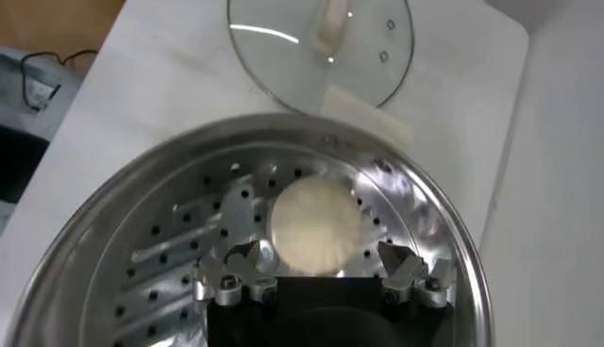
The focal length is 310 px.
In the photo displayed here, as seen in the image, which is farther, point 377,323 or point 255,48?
point 255,48

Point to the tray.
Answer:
(171, 245)

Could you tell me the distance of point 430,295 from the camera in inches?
5.65

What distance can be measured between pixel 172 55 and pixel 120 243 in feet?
0.887

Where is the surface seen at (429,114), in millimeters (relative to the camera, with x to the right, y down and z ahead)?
(193, -94, 478)

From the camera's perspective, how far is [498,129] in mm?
507

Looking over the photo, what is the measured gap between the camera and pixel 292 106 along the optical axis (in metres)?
0.425

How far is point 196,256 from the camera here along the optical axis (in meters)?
0.244

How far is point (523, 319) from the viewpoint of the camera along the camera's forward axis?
0.385 m

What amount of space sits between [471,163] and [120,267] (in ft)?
1.596

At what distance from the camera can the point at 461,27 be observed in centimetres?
50.6

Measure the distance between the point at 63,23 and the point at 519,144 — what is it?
1.331m

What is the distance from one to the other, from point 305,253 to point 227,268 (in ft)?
0.254

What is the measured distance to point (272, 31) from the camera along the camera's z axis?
0.429 m

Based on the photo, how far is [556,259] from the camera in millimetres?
374

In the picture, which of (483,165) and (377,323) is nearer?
(377,323)

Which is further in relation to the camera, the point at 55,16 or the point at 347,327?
the point at 55,16

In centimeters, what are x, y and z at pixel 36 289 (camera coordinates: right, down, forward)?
(-14.0, 6.0, 15.9)
